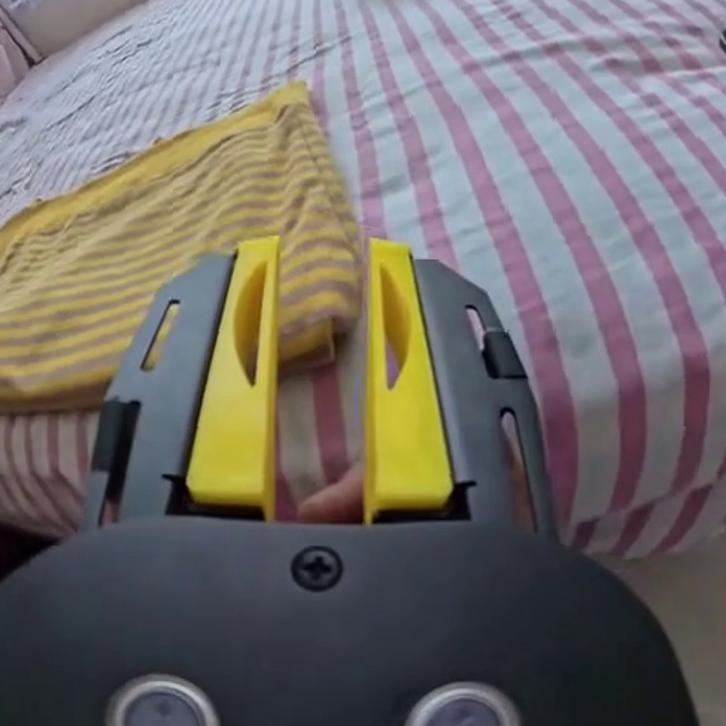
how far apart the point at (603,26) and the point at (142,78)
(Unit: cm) 109.8 centimeters
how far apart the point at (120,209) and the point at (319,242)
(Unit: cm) 40.2 centimeters
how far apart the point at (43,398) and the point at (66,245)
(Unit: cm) 29.8 centimeters
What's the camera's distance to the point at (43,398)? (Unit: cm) 34.3 centimeters
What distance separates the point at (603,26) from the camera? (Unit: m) 0.359 meters
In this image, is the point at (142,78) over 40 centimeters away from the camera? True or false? true
